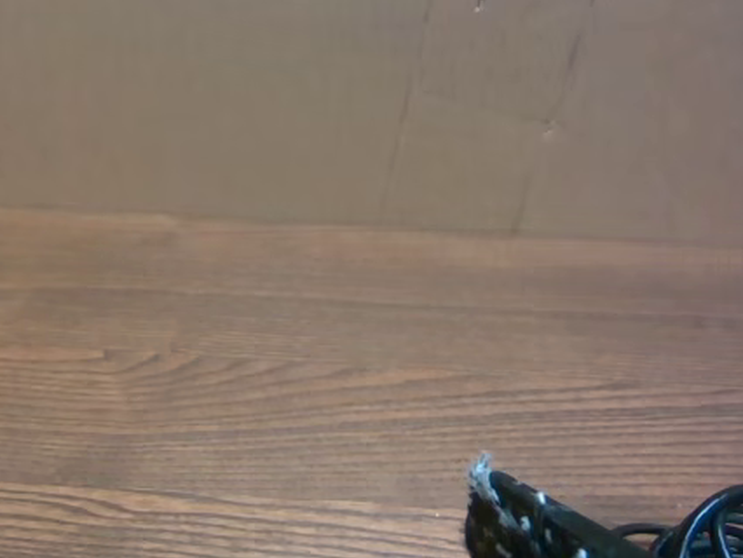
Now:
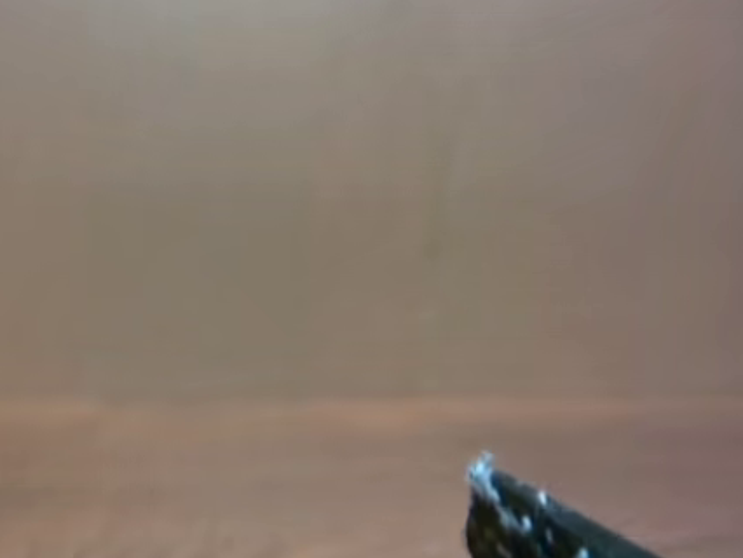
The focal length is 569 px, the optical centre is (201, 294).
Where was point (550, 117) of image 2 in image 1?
out of view
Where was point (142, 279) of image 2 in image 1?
[229, 82]
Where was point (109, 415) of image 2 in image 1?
[186, 231]
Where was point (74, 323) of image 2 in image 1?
[153, 130]
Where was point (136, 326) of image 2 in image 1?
[220, 137]
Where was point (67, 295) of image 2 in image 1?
[146, 97]
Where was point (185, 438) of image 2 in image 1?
[265, 257]
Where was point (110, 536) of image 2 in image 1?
[187, 340]
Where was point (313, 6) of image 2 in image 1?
out of view
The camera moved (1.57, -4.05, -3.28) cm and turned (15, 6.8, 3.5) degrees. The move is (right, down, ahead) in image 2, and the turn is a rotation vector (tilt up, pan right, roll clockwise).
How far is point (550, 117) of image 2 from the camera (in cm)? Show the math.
Match in image 1: out of view, so can't triangulate
Depth ≈ 61.0 cm
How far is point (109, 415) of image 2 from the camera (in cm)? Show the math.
Match in image 1: (186, 231)
Lens distortion: small
With the camera's turn undone = (186, 231) rotated by (-15, -6.8, -3.5) degrees = (118, 384)
Parallax in y = 384 − 415 = -31 px
Pixels from centre = 384 − 294 = 90 px
Depth = (focal length × move down − pixels from centre × move ahead) / parallax = (569 × (-4.05) − 90 × (-3.28)) / (-31) = (-2304.45 − (-295.2)) / (-31) = -2009.25 / (-31) = 64.8 cm
